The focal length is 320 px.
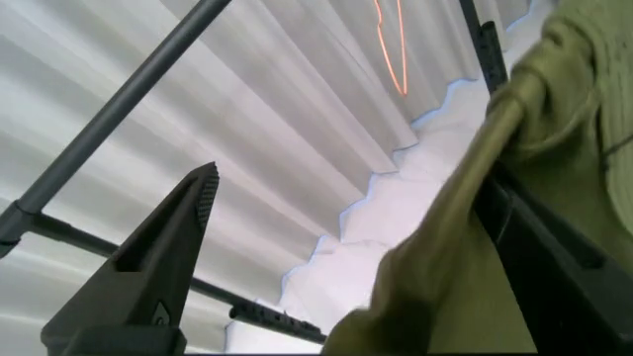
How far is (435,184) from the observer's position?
130.7 cm

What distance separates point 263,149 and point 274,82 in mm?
250

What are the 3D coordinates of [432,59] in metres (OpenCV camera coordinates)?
(0.515, -0.524, 1.373)

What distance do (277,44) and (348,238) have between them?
855 millimetres

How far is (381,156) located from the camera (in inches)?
55.16

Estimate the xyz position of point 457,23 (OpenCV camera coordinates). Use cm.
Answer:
(59.9, -65.7, 131.4)

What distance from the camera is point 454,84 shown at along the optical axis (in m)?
1.527

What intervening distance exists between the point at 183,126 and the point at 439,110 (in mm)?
1136

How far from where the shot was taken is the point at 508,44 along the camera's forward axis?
1.489m

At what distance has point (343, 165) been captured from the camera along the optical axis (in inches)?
53.49

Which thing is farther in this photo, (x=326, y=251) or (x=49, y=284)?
(x=326, y=251)

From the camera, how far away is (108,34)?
2.566ft

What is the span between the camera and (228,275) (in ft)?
4.178

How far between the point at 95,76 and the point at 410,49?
108.8 centimetres

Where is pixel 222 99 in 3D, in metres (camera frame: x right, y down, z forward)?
(-0.291, -0.258, 1.010)

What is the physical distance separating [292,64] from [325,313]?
3.186 feet

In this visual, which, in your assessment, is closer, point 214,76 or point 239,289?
point 214,76

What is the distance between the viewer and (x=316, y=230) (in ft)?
4.903

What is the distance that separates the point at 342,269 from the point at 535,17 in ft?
4.857

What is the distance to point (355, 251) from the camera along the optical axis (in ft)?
4.505

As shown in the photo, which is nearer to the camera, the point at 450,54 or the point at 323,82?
the point at 323,82
